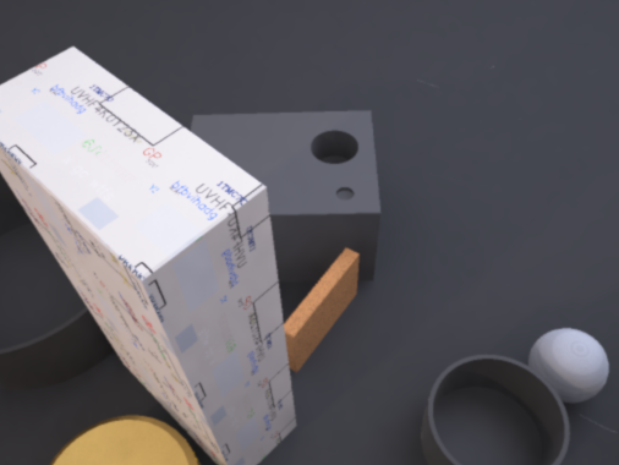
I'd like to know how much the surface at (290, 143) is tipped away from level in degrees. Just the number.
0

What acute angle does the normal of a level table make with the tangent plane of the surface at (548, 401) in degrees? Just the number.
1

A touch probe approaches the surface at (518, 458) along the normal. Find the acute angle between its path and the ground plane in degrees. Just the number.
90

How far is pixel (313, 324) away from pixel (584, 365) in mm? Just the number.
152

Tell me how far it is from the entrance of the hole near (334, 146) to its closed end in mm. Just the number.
23

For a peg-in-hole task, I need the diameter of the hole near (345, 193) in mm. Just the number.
11

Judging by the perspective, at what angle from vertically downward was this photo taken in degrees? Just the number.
39

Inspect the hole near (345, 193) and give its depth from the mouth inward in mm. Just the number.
3

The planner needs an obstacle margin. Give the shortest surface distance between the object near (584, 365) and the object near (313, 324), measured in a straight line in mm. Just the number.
114

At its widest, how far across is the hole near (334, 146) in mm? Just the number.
31

